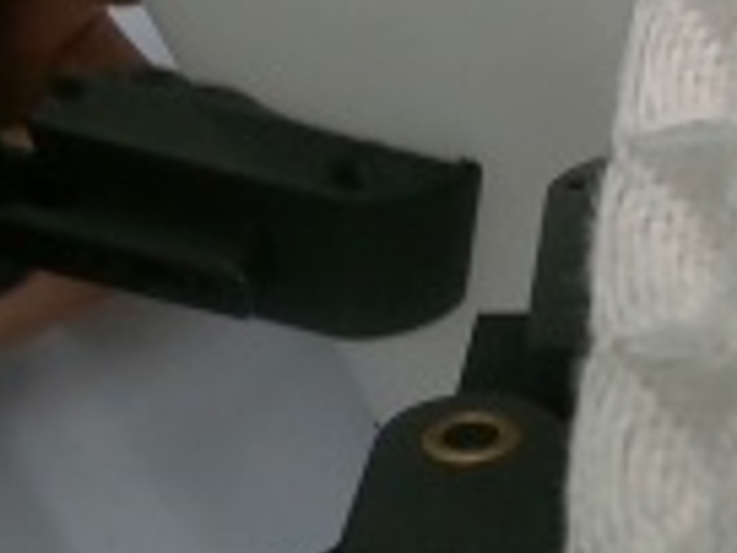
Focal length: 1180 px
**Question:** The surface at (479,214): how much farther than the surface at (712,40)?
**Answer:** 0.052 meters

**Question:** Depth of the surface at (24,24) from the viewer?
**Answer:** 0.190 meters

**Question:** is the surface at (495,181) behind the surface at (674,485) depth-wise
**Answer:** yes

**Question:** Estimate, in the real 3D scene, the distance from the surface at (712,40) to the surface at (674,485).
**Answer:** 0.026 meters

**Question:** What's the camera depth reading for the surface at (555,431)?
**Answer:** 0.080 meters

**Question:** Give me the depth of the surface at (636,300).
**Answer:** 0.066 meters

